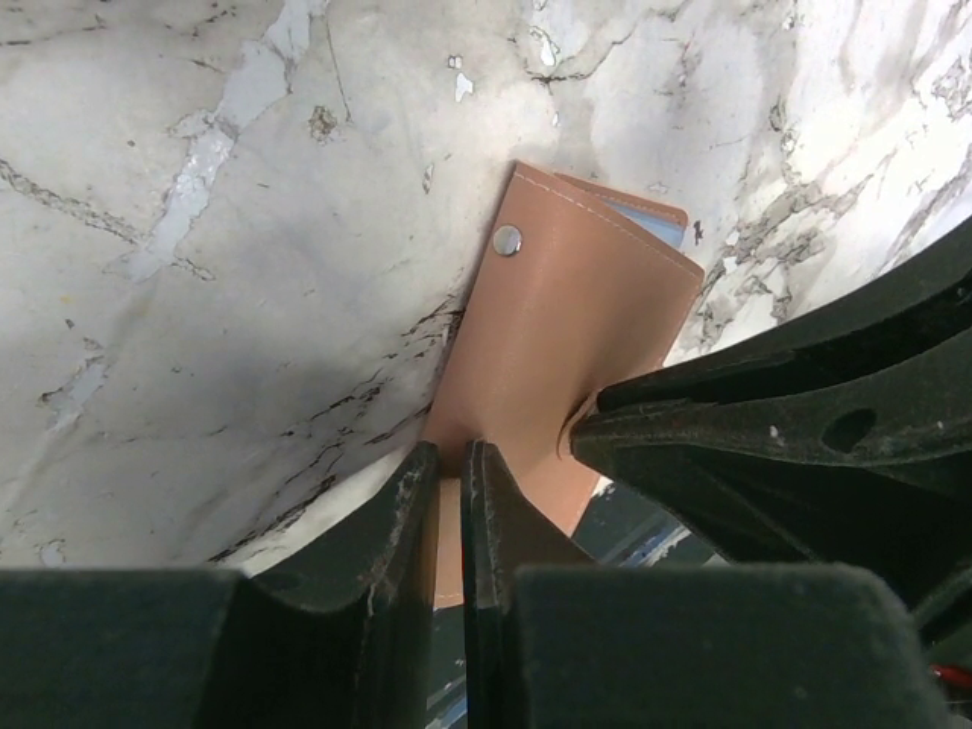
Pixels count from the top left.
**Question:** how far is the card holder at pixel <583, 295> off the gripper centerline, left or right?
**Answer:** The lateral move that lines the hand up with the card holder at pixel <583, 295> is 0.029 m right.

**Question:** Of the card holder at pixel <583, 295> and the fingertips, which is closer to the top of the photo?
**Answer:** The card holder at pixel <583, 295> is nearer the top of the photo than the fingertips.

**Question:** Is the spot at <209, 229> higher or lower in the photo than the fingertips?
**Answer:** The spot at <209, 229> is higher in the photo.

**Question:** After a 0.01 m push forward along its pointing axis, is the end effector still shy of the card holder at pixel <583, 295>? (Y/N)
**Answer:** Y

